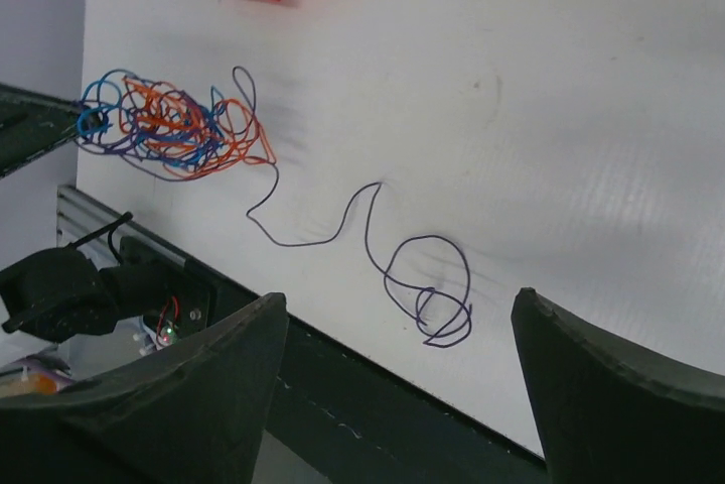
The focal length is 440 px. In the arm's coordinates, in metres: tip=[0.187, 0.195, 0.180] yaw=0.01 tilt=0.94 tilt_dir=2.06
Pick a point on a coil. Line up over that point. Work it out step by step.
Coil: at (431, 304)
Spot straight below the gripper: (535, 247)
Gap right in the image: about -0.079 m
Gap up in the image: about -0.047 m
Image right, in the arm's axes = (cos(yaw), sin(yaw)) = (cos(0.01), sin(0.01)) = (1.000, 0.010)
Image up, in the arm's axes = (-sin(yaw), cos(yaw)) = (-0.010, 1.000)
Move = gap right * image right + gap up * image up = -0.079 * (1.000, 0.010) + (-0.047) * (-0.010, 1.000) = (-0.079, -0.048) m
Goal = tip + move = (0.187, 0.195) + (-0.079, -0.048) = (0.108, 0.147) m
Length of the move = sqrt((-0.079)^2 + (-0.048)^2) = 0.092 m
Lined up to begin with (within 0.02 m)? 0.092 >= 0.02, so no
